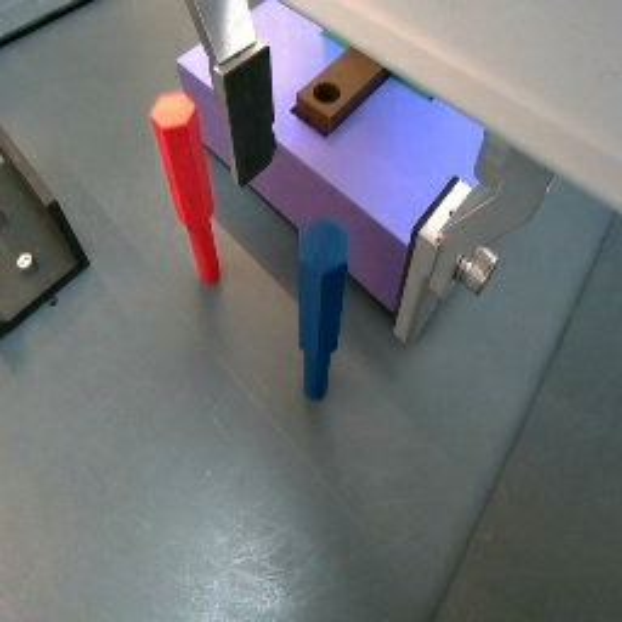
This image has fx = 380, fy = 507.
[request] Does the surface at (509, 246) sit beyond the 20 cm mark from the camera? Answer yes or no.
[reply] yes
[request] What's the depth to the surface at (618, 236), in cm? Tell me briefly.
[reply] Looks like 27.2 cm.
[request] Depth of the surface at (100, 142) from the viewer, in cm? Tell me briefly.
[reply] I'd estimate 33.1 cm.
[request] Quick one: depth of the surface at (562, 472), in cm? Tell me briefly.
[reply] I'd estimate 18.5 cm.
[request] Which is the more distant of the surface at (389, 295) and the surface at (521, 244)? Tell me briefly.
[reply] The surface at (521, 244) lies farther out.
[request] Give the depth of the surface at (285, 23) relative to the camera. (Unit: cm) Tell me briefly.
[reply] Looks like 31.3 cm.
